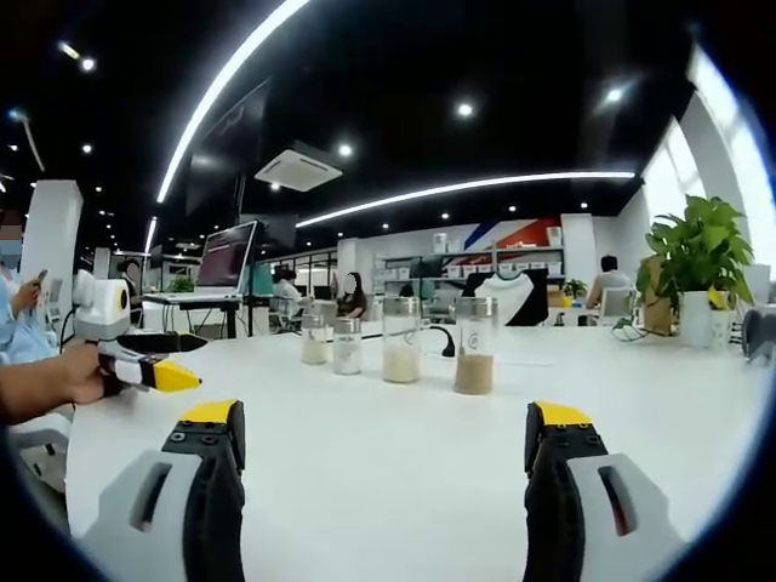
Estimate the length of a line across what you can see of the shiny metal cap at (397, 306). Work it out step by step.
Physical span ≈ 4.9 cm
Edges: (383, 306), (420, 306)
Span in pixels = 420 − 383 = 37 px
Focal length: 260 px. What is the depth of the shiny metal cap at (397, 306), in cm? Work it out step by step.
Distance from the camera = focal length × physical span / span in pixels = 260 × 4.9 / 37 = 34.4 cm
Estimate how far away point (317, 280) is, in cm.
581.6
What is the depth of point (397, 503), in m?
0.110
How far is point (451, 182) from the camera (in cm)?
403.8
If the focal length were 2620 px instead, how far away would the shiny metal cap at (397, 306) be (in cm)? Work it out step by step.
Distance from the camera = focal length × physical span / span in pixels = 2620 × 4.9 / 37 = 347.0 cm
